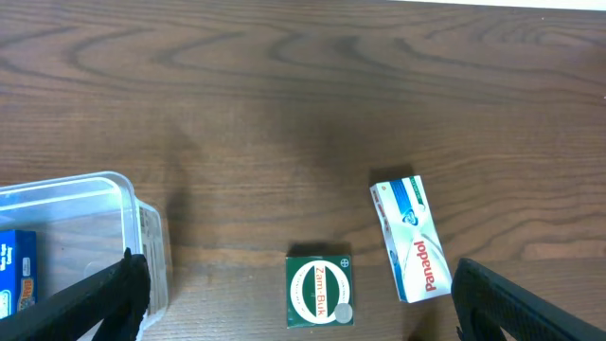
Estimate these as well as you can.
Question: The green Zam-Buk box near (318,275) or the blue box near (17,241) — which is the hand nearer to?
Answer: the green Zam-Buk box

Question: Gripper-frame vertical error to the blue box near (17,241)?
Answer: 10.0 cm down

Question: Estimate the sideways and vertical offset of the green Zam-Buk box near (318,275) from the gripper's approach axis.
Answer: 1.6 cm right, 14.0 cm down

